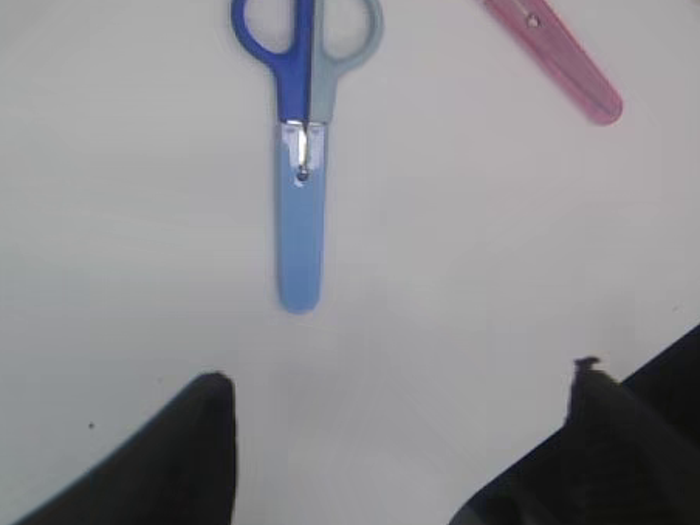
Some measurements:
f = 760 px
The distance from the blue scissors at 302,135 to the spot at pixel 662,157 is six inches.
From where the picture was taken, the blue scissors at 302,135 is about eleven inches away.
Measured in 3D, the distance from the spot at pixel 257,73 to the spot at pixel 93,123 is two inches.
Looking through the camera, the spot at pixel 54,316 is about eleven inches away.
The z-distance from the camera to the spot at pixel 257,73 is eleven inches.
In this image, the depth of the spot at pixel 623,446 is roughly four inches.
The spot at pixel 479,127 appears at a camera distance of eleven inches.
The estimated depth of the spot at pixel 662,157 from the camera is twelve inches.
